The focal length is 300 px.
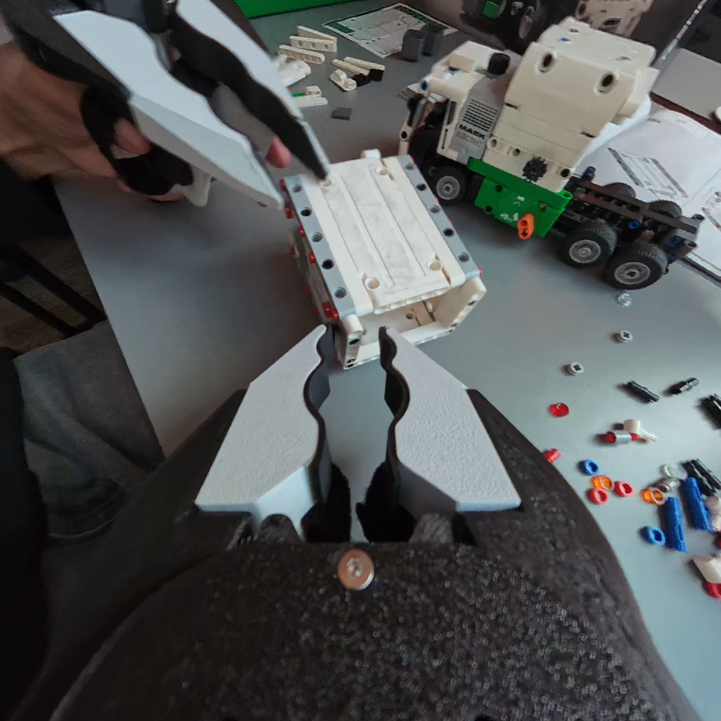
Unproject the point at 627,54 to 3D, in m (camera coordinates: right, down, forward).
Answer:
(0.140, -0.161, 0.159)

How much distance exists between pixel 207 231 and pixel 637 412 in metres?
0.30

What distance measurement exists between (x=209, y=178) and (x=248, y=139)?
34mm

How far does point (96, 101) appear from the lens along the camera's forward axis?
133mm

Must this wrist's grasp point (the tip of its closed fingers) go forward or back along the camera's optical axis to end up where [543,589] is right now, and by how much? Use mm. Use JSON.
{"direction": "back", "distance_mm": 105}

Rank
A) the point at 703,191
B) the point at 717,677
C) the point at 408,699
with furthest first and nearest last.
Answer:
the point at 703,191, the point at 717,677, the point at 408,699

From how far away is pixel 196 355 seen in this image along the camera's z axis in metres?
0.18

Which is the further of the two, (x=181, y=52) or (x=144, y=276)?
(x=144, y=276)

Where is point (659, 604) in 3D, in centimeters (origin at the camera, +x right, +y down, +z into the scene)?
(13.2, 10.8, 13.4)

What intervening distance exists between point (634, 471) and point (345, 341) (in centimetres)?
16.7

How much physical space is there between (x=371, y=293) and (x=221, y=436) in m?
0.09

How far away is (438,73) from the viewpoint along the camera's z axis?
0.19 metres

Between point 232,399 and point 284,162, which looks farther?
point 284,162

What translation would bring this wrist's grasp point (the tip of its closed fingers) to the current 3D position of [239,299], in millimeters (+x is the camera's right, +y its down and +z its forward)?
(-79, -25, 46)

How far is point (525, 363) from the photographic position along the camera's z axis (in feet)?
0.61

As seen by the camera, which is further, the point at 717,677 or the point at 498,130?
the point at 498,130

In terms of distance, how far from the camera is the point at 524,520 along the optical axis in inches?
2.37

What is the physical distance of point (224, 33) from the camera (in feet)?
0.46

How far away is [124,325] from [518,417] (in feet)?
0.79

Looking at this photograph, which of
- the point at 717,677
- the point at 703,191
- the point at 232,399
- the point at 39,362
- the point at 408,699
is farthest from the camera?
the point at 39,362

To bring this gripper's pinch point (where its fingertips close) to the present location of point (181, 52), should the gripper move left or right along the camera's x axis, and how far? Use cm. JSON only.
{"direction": "left", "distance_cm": 8.4}

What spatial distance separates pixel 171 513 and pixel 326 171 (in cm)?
15.4

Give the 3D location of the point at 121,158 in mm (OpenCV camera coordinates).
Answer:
(-123, -104, 156)

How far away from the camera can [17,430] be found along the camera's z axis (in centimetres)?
23.6

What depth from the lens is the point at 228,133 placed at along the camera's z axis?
0.12 m

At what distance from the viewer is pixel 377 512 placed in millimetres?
146

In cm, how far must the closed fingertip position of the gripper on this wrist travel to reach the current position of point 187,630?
12.4
